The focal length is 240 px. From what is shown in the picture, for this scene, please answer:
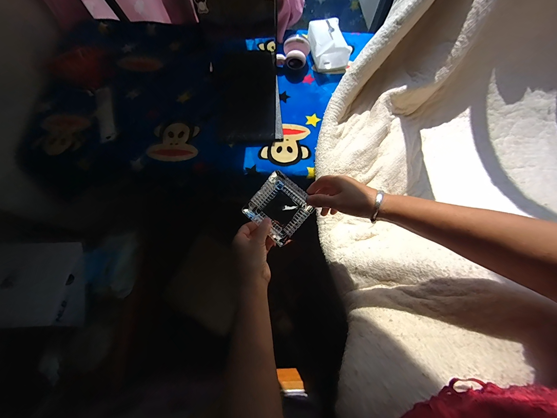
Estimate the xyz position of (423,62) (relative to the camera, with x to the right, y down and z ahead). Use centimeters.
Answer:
(38.8, -39.4, 64.0)

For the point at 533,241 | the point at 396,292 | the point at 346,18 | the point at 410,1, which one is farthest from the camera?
the point at 346,18

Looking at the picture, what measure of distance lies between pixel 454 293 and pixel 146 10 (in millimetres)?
1155

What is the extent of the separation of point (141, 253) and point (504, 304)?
94.9cm

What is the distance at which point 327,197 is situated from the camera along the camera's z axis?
0.388m

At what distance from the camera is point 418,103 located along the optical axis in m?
0.689

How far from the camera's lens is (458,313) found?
0.345 meters

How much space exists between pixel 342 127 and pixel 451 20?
37.5 cm

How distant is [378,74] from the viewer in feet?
2.205

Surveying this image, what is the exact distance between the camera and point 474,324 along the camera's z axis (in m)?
0.326

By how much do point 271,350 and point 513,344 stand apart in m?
0.304

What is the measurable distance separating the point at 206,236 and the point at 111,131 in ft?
1.869

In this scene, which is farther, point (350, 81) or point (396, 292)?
point (350, 81)

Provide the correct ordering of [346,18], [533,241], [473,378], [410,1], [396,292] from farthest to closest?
[346,18] → [410,1] → [396,292] → [473,378] → [533,241]

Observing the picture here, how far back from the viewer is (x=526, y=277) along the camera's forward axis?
0.902 feet

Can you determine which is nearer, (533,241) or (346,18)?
(533,241)

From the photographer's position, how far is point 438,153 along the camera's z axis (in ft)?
2.181

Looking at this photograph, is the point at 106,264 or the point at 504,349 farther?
the point at 106,264

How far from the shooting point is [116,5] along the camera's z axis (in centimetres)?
69.5

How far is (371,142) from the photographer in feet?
1.964

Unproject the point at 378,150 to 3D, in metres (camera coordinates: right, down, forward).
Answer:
(0.256, -0.150, 0.613)

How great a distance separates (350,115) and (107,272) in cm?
83.4

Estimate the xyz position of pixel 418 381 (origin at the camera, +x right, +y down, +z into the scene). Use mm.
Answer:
(178, 220, 305)
